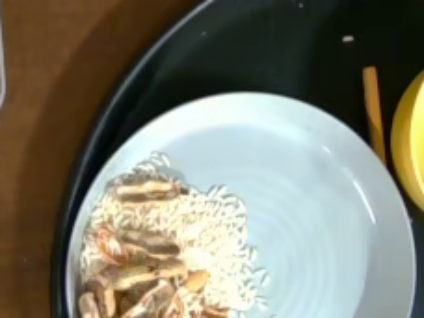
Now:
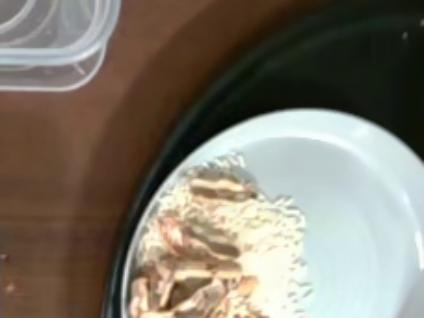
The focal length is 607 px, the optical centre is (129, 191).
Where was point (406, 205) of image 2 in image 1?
[343, 169]
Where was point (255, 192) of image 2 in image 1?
[185, 188]
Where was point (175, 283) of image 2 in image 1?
[119, 291]
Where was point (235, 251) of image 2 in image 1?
[175, 249]
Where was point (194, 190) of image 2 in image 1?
[122, 198]
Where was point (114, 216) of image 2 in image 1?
[50, 240]
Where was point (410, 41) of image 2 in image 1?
[307, 10]
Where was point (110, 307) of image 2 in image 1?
out of view
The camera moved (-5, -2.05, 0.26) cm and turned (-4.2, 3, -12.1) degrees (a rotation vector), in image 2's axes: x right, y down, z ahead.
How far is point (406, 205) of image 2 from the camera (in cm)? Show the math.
Match in image 1: (343, 169)
Lens distortion: small
Corrected for the turn = (343, 169) rotated by (4.2, -3, 12.1) degrees = (313, 167)
Shift in x = 313 - 406 = -93 px
Pixels from centre = 313 - 129 = 184 px
Depth = (focal length * move right - pixels from centre * move ahead) / shift = (607 * (-5) - 184 * 0.26) / (-93) = (-3035 - 47.84) / (-93) = -3082.84 / (-93) = 33.1 cm
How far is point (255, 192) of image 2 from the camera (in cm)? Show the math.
Match in image 1: (185, 188)
Lens distortion: small
Corrected for the turn = (185, 188) rotated by (4.2, -3, 12.1) degrees = (157, 152)
Shift in x = 157 - 255 = -98 px
Pixels from centre = 157 - 129 = 28 px
Depth = (focal length * move right - pixels from centre * move ahead) / shift = (607 * (-5) - 28 * 0.26) / (-98) = (-3035 - 7.28) / (-98) = -3042.28 / (-98) = 31.0 cm
